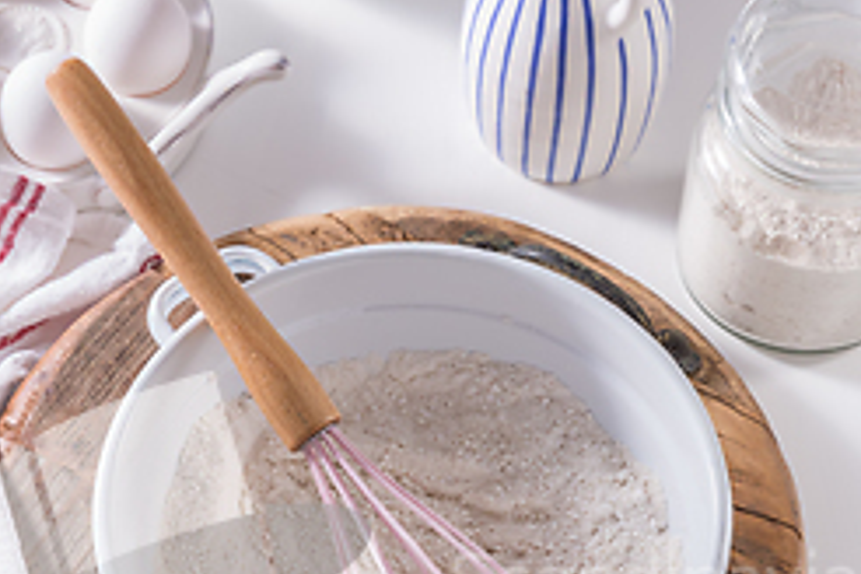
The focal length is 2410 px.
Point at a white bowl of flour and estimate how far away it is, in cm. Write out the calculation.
Location: (474, 449)
Edge pixels: (96, 526), (726, 512)
Apparent size = sqrt((726 - 96)**2 + (526 - 512)**2) = 630 px
Actual size ~ 23.6 cm
Distance = focal length * actual size / apparent size = 2410 * 23.6 / 630 = 90.3 cm
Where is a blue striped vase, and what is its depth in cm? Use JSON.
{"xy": [568, 26], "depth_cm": 96.2}
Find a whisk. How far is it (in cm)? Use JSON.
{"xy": [344, 467], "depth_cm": 86.6}
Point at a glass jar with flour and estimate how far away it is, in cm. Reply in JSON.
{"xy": [817, 162], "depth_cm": 91.3}
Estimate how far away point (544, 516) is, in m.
0.911
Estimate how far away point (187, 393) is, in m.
0.904
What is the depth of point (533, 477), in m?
0.921
